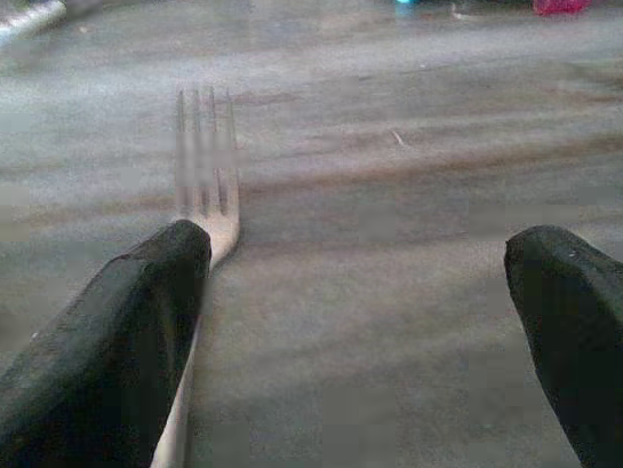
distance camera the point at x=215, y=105 about 21.0cm
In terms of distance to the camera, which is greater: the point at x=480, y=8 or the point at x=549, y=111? the point at x=480, y=8
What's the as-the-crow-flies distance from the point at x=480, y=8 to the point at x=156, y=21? about 21.5cm
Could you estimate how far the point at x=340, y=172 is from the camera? about 16.9cm
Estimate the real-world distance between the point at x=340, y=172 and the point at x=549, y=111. about 10.0cm
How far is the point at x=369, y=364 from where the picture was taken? about 11.2cm
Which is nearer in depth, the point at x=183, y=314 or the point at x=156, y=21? the point at x=183, y=314
